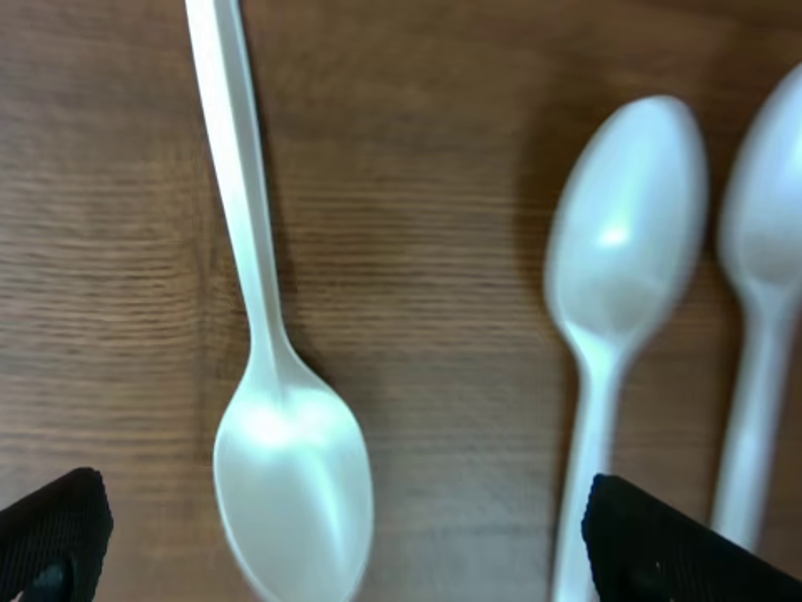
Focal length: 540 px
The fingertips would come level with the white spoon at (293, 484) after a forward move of 1 inch.
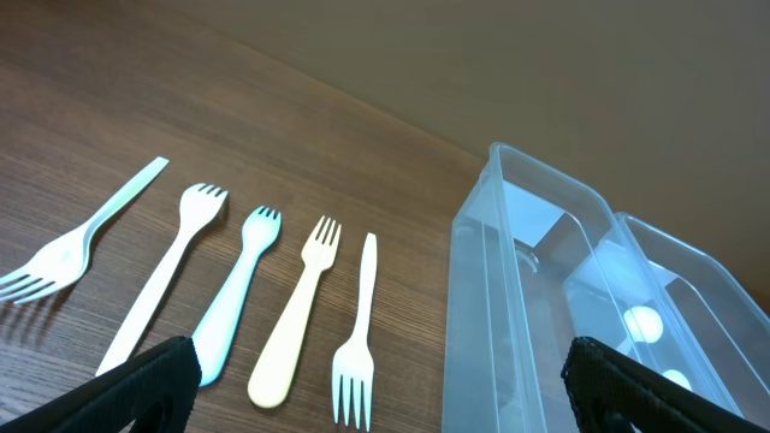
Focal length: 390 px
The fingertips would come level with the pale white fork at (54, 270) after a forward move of 4 inches.
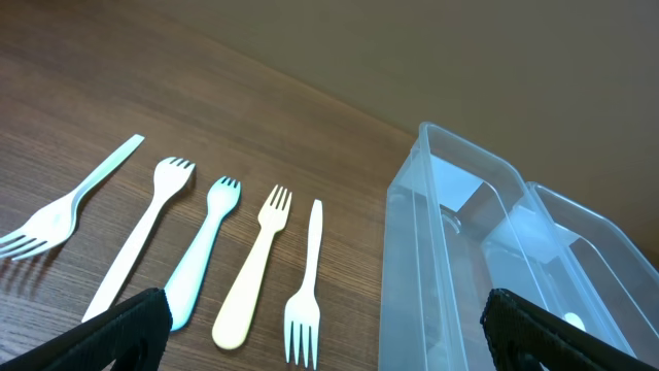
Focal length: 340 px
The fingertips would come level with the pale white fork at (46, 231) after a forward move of 4 inches.
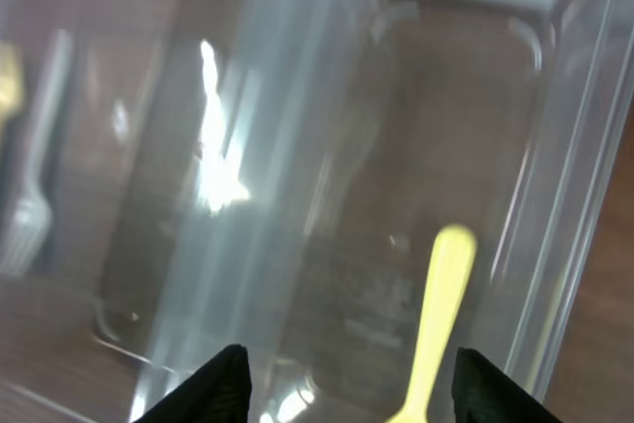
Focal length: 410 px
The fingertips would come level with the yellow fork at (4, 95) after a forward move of 10 inches.
